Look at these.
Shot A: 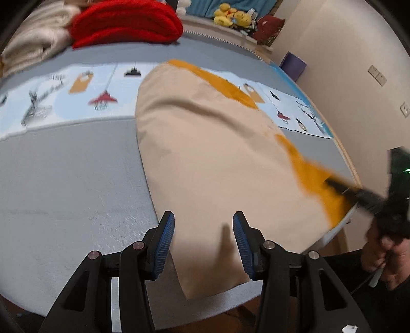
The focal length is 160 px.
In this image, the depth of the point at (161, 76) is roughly 0.239m.
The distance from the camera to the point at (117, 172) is 0.221m.
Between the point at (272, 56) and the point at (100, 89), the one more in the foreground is the point at (100, 89).
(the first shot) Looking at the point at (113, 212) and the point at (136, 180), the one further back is the point at (136, 180).
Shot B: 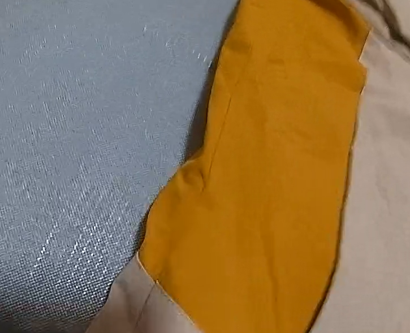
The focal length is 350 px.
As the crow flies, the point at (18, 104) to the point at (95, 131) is 0.046m.
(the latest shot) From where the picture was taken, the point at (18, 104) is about 0.166m away.
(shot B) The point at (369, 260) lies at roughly 0.189m from the camera.
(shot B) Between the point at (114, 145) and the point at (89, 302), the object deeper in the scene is the point at (114, 145).
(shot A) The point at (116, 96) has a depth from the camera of 0.299m.
